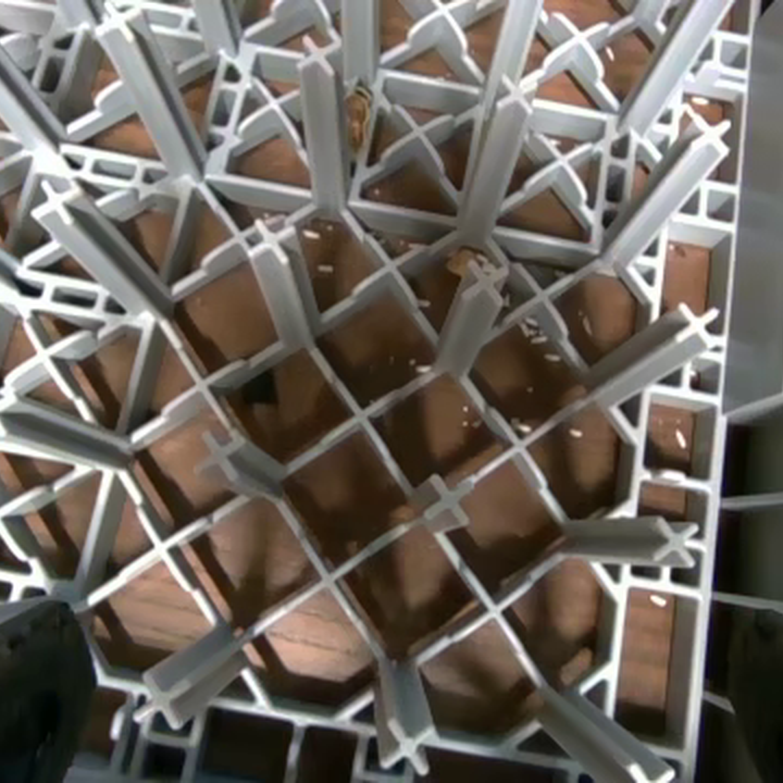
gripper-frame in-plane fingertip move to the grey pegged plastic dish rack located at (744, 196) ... 12cm right; 2cm up
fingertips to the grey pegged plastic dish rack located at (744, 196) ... 23cm
